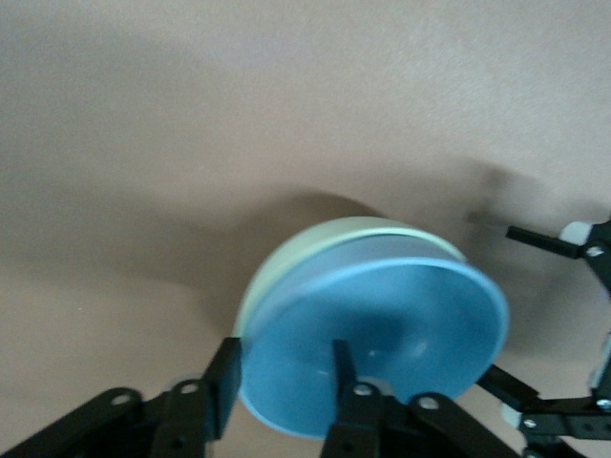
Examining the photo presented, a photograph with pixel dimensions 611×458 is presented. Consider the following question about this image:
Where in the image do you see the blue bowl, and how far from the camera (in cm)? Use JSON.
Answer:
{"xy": [382, 334], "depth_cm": 21.8}

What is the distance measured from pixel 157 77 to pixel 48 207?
9.8cm

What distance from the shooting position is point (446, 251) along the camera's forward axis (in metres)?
0.163

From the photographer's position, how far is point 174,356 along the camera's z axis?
0.257 meters

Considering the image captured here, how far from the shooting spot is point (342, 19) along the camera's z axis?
18.1 cm

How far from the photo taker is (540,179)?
22.4 cm

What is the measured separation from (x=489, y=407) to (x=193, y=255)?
0.269m

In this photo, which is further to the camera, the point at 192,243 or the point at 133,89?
the point at 192,243

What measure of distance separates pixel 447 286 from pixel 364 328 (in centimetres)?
5.4

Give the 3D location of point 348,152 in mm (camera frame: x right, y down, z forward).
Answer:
(23, -46, 208)

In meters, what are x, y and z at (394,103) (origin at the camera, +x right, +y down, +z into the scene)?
(0.047, -0.070, 0.199)

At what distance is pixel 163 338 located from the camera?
9.86 inches

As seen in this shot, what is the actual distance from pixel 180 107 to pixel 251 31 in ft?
0.172

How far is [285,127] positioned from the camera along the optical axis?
20.0 centimetres

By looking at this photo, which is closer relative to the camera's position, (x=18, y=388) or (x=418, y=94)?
(x=418, y=94)

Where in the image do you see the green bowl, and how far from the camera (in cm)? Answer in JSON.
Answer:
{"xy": [286, 258], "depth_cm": 16.9}

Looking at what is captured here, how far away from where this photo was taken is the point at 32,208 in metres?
0.208

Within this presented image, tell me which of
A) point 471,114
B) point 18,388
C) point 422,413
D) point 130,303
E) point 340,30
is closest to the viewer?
point 422,413

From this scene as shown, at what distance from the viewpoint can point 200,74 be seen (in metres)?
0.186
